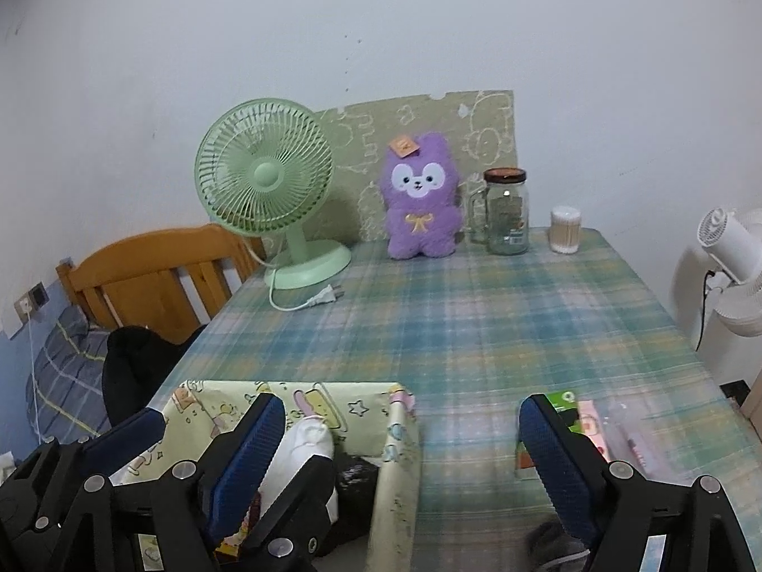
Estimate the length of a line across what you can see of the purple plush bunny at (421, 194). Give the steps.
Actual size: about 12.4 cm
Edges: (384, 198), (455, 192)
Size in pixels = sqrt((455 - 384)^2 + (198 - 192)^2) = 71 px
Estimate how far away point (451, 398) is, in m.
0.333
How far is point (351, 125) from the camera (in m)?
0.584
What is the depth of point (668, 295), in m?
0.690
